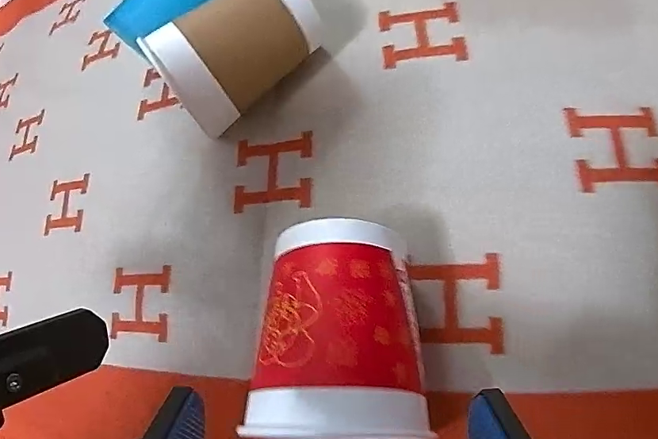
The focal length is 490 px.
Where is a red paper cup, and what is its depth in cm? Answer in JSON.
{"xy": [338, 335], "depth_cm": 15.4}
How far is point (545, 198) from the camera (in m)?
0.196
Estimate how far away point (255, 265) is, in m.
0.239
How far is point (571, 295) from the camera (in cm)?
18.4
